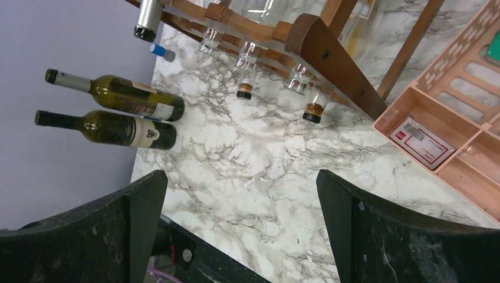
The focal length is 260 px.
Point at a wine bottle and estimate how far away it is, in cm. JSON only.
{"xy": [124, 95], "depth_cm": 55.4}
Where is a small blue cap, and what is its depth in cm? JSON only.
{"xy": [157, 49], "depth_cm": 69.1}
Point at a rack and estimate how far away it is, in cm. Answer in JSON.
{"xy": [302, 42], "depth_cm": 17.6}
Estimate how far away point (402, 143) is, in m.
0.35
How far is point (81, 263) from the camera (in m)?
0.07
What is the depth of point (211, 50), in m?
0.43
